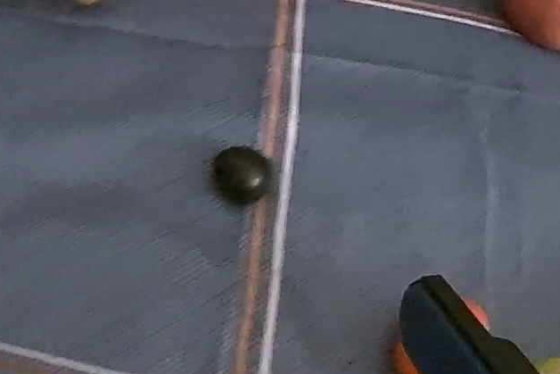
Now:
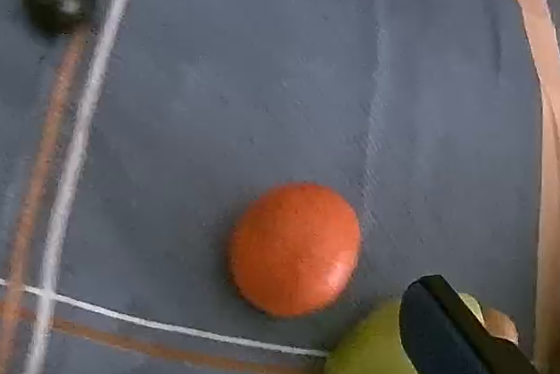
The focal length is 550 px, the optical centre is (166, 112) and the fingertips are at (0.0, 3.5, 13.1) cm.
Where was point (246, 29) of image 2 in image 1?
[386, 178]
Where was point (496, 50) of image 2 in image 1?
out of view
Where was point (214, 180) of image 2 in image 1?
[375, 301]
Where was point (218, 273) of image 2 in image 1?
[386, 370]
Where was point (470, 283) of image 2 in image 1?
out of view
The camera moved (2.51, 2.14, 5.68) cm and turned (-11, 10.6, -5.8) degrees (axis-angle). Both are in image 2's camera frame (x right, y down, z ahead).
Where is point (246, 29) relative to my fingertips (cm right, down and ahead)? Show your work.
Match in image 1: (386, 178)
Lens distortion: too large to triangulate
Estimated depth ≈ 19.9 cm
Right of the camera = (x - centre x) · depth / focal length = (246 - 166) · 19.9 / 550 = 2.9 cm
Down from the camera = (y - centre y) · depth / focal length = (29 - 112) · 19.9 / 550 = -3.0 cm
Offset = (right, down, depth) - fingertips = (2.9, -3.0, 19.9) - (0.0, 3.5, 13.1) = (2.9, -6.5, 6.8) cm
Would the fingertips close on that exact spot? no
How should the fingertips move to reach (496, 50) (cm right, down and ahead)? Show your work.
Match in image 1: out of view, so can't triangulate
Estimated depth ≈ 22.0 cm
Right of the camera ≈ 15.2 cm
Down from the camera ≈ -2.9 cm
Offset = (right, down, depth) - fingertips = (15.2, -2.9, 22.0) - (0.0, 3.5, 13.1) = (15.2, -6.4, 8.9) cm
Would the fingertips close on that exact spot? no
